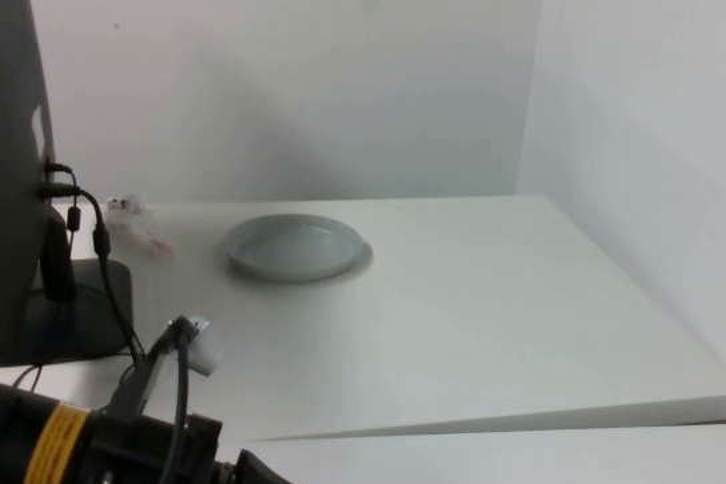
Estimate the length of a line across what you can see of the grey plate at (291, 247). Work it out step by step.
Actual span ≈ 20.9 cm
Opposite edges: (224, 248), (363, 248)
Span in pixels = 363 - 224 = 139 px
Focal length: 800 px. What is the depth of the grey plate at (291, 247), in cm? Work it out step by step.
Distance = focal length * actual span / span in pixels = 800 * 20.9 / 139 = 120.3 cm
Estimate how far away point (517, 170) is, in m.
1.765
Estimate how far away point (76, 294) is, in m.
1.061
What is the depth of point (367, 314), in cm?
106.0
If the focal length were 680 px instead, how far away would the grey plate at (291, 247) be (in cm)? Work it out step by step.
Distance = focal length * actual span / span in pixels = 680 * 20.9 / 139 = 102.2 cm
